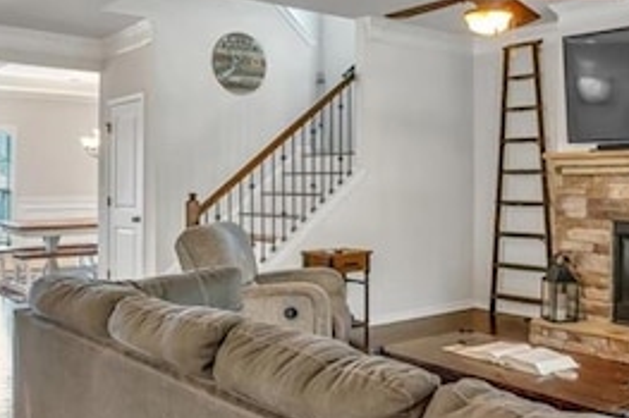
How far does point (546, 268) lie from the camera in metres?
6.16

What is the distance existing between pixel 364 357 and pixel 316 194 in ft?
17.6

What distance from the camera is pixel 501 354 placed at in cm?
345

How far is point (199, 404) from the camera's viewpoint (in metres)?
1.75

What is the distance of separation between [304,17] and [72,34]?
2.27 metres

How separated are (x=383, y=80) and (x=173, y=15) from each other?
1957 millimetres

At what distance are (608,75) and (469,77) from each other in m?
2.01

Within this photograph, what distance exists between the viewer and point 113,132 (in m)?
7.45

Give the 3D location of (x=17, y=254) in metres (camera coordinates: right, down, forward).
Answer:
(-3.42, 0.52, 8.90)

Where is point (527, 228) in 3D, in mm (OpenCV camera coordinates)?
(1916, 169, 6609)

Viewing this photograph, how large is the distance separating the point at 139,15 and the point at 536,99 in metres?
3.49

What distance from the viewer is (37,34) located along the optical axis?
7099 millimetres

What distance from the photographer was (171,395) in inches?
73.1

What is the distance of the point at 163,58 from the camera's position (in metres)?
6.70

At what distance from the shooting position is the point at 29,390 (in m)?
2.70

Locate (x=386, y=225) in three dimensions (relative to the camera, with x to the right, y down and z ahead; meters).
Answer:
(0.64, 0.14, 6.49)

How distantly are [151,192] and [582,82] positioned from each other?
3768 millimetres

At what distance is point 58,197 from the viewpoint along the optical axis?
11413 mm
